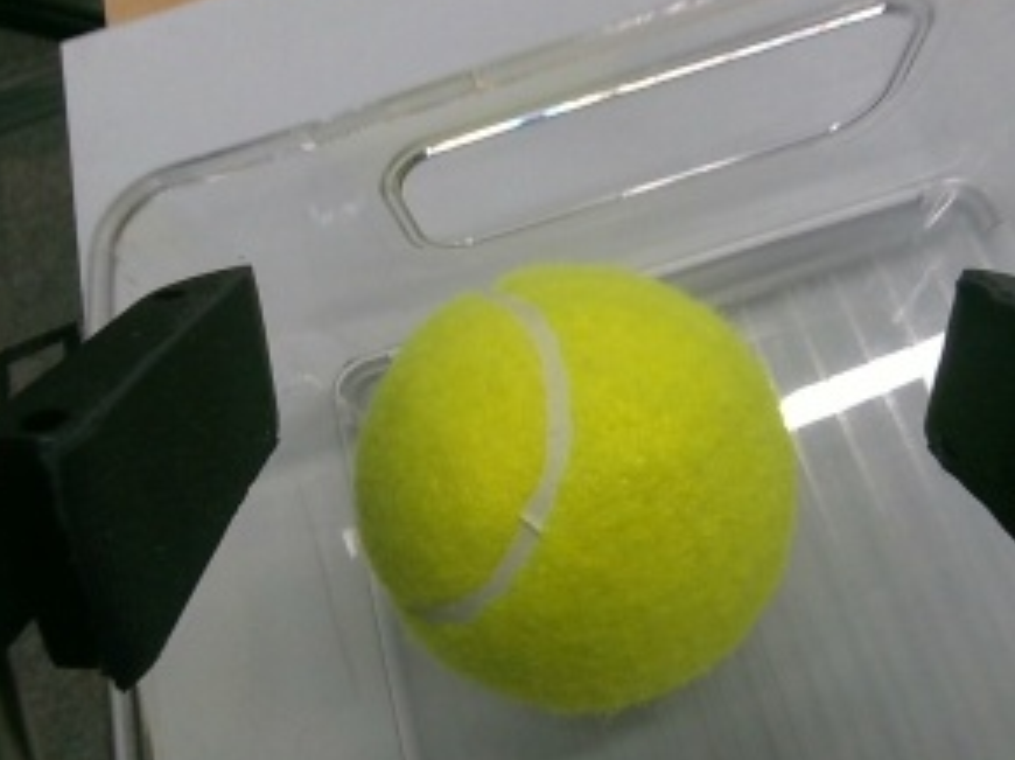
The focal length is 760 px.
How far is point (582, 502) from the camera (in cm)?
8.8
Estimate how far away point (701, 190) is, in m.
0.173
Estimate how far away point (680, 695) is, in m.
0.140
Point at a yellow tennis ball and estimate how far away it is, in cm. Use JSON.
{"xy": [575, 485], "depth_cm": 8.8}
